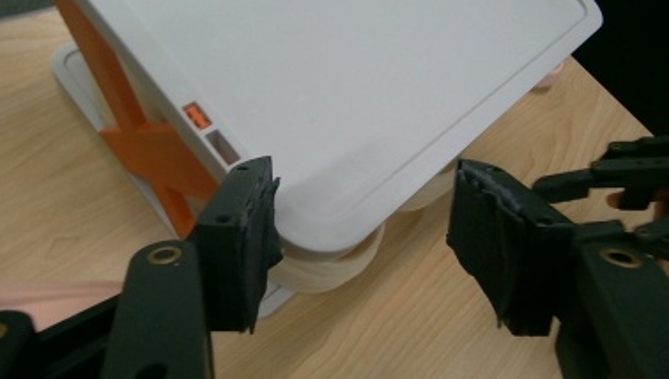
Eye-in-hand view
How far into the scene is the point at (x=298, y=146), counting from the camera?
12.8 centimetres.

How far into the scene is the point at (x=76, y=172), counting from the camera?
26.4 centimetres.

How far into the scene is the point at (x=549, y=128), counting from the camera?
44.0 centimetres.

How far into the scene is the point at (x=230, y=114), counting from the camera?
12.4 centimetres.

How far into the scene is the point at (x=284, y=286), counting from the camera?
25.9 centimetres.

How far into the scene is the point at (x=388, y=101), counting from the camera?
14.8 centimetres.

